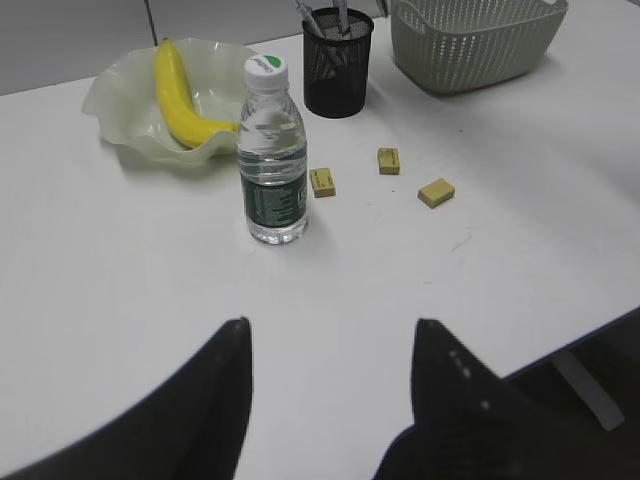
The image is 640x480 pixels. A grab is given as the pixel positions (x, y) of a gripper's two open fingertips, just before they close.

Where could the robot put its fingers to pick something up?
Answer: [[228, 108], [305, 105]]

